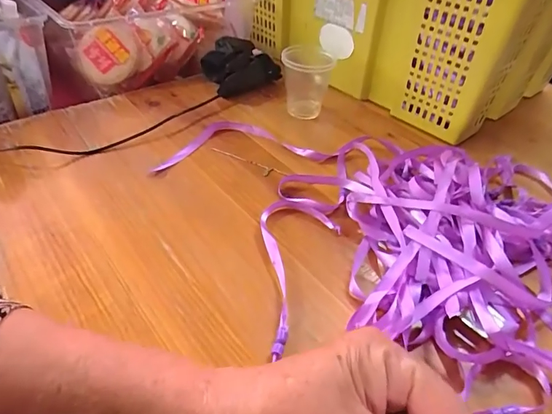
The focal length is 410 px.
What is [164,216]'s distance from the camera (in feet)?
1.261

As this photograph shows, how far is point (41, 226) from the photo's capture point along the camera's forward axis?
366 mm

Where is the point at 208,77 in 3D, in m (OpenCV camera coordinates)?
(-0.101, -0.193, 0.608)

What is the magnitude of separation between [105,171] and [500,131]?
51.0 centimetres

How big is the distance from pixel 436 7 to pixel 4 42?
0.511m

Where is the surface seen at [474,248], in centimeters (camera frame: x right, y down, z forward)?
(16.0, 3.4, 32.9)

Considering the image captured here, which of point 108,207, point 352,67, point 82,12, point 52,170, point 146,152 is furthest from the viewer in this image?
point 82,12

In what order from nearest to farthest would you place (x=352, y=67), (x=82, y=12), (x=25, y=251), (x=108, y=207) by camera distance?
(x=25, y=251), (x=108, y=207), (x=352, y=67), (x=82, y=12)

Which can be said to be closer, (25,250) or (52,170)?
(25,250)

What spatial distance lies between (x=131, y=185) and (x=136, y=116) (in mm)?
133

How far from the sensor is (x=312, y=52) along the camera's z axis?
1.697ft

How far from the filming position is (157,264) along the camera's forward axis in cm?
34.5

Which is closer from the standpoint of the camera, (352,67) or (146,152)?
(146,152)

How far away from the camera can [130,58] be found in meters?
0.579

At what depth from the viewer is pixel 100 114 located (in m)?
0.517

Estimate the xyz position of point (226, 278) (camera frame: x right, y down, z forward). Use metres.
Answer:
(-0.041, 0.059, 0.334)

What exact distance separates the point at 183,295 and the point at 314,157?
22.6 centimetres

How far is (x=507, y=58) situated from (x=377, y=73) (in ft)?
0.562

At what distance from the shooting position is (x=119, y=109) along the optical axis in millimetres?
531

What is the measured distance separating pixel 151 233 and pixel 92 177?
115 mm

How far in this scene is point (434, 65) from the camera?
485 mm

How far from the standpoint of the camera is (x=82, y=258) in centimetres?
34.1
